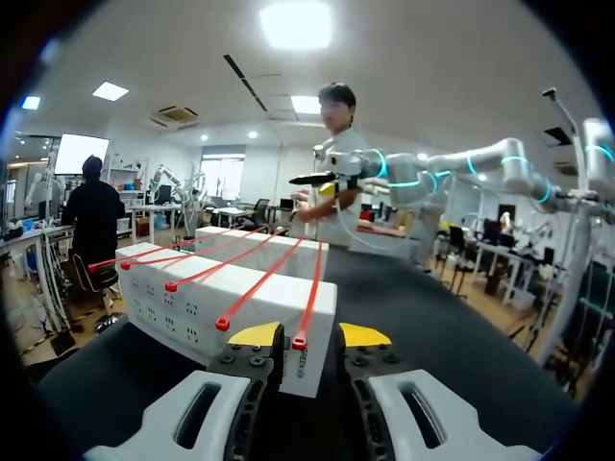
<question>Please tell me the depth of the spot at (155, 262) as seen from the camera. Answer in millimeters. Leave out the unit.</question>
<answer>156</answer>
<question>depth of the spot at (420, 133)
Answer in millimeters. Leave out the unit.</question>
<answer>3222</answer>
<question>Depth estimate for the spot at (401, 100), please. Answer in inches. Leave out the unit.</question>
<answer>89.3</answer>
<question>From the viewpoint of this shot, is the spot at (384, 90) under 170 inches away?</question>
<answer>yes</answer>
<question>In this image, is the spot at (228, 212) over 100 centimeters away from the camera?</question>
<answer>yes</answer>
